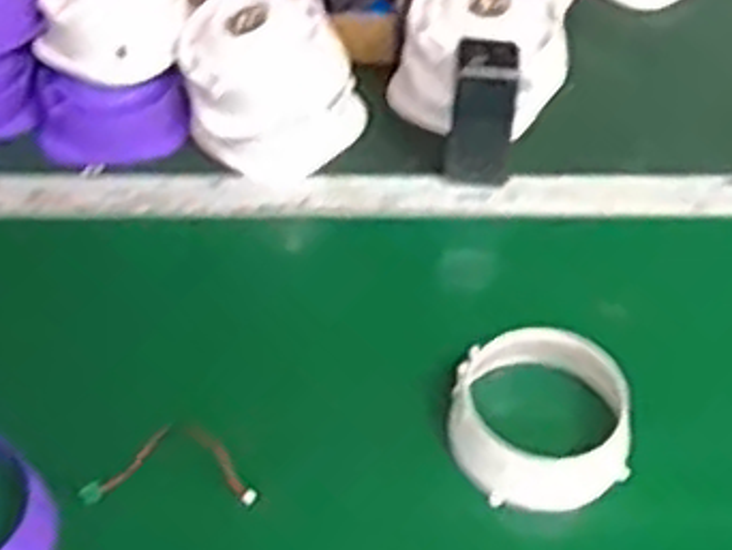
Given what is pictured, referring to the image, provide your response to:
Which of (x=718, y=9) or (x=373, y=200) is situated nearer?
(x=373, y=200)

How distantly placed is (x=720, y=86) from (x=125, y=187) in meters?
0.58

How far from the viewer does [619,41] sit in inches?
46.43

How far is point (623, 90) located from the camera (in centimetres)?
117.5

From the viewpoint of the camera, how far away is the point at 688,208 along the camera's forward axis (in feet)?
3.30

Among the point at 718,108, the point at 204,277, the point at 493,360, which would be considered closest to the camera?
the point at 493,360

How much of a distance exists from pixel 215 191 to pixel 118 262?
0.10 metres

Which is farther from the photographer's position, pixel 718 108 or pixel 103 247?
pixel 718 108

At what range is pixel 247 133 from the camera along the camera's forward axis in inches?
38.68

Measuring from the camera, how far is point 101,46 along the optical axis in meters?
0.97

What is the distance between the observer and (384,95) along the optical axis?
1081 mm

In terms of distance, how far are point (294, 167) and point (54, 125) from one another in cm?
21.7

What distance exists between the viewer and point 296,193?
1.00 m

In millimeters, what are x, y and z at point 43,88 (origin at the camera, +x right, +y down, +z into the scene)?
(-280, -162, 1018)

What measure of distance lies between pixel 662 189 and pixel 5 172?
1.851ft

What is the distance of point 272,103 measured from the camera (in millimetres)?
971

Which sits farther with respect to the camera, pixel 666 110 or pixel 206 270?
pixel 666 110

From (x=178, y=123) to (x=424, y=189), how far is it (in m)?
0.22

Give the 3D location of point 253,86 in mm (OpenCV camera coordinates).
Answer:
(-92, -155, 968)

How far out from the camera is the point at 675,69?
3.841ft

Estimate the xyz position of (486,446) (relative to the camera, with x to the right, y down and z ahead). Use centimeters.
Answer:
(8.3, 11.7, 83.2)

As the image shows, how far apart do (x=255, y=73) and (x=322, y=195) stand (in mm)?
117

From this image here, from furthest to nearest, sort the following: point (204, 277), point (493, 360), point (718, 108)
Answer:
point (718, 108), point (204, 277), point (493, 360)
